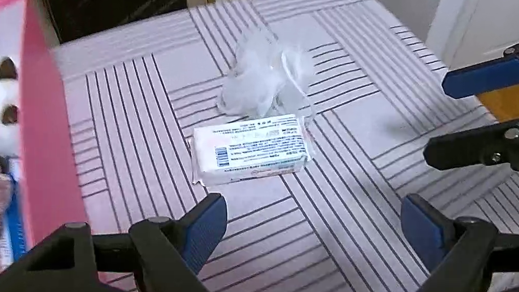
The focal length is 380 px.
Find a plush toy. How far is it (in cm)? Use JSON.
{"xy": [1, 108], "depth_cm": 21.9}
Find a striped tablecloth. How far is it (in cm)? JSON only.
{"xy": [357, 82], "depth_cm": 36.2}
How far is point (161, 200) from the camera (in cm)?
25.8
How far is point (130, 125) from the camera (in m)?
0.298
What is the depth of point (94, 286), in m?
0.060
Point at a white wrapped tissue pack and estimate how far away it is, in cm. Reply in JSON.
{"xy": [253, 150], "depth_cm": 26.9}
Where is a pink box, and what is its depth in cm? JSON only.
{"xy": [44, 123], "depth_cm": 20.7}
